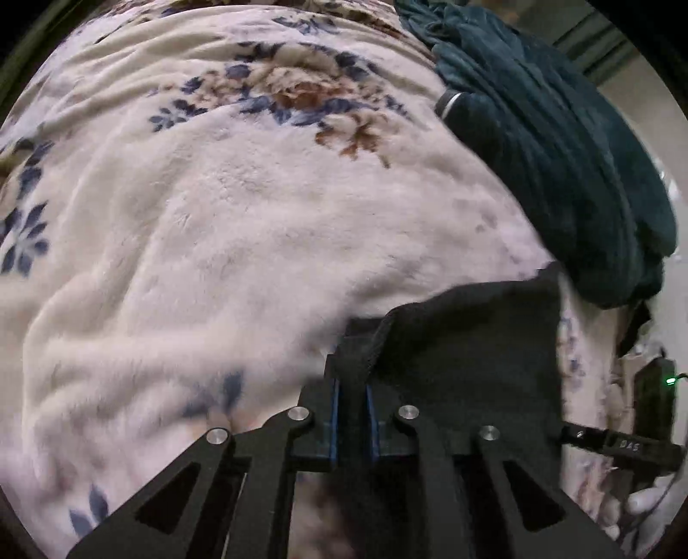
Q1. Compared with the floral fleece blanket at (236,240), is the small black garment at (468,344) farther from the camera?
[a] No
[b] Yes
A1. b

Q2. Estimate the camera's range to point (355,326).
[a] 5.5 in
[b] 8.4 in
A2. a

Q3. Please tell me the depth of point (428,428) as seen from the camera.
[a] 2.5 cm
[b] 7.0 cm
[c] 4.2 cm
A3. b

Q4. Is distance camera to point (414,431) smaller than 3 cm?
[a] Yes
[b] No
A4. b

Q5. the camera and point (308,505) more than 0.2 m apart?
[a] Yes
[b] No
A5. b

